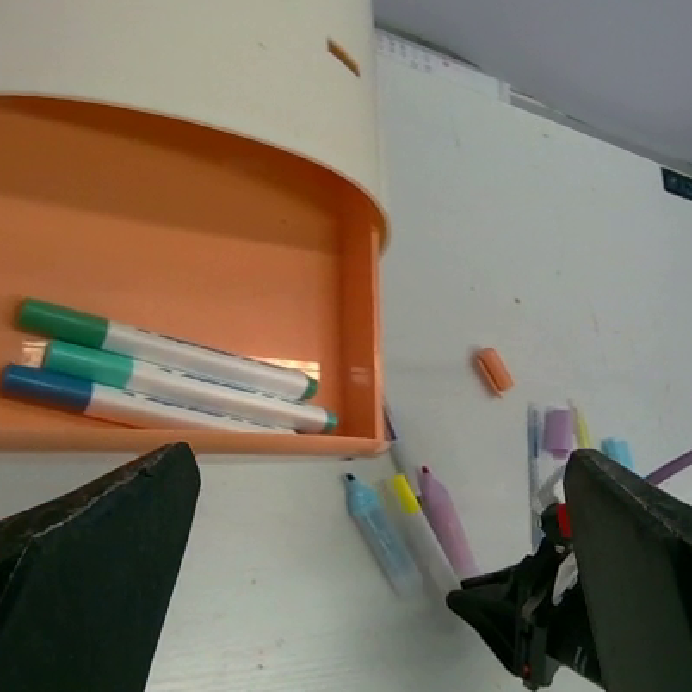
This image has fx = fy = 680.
the teal cap at pixel [95, 365] sideways correction:
112 mm to the left
end effector lateral offset to the pink marker at pixel [439, 508]:
34 mm to the right
the blue pen at pixel [364, 503] forward separation from the jaw tips along the gripper's axis:
170 mm
